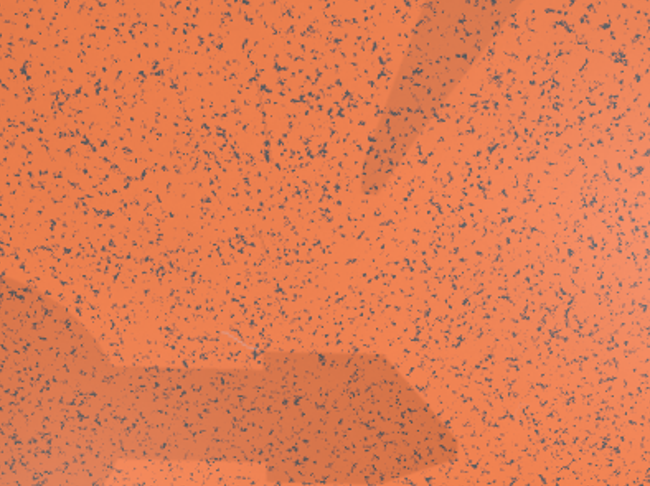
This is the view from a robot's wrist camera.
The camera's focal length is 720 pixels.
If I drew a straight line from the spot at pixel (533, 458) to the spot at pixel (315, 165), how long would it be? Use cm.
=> 10.1 cm
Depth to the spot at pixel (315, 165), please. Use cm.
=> 18.1 cm
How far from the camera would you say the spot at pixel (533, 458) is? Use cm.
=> 19.5 cm
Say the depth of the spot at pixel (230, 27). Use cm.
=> 17.5 cm
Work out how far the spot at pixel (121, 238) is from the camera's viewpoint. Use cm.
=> 18.9 cm
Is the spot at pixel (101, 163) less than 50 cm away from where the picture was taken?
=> yes
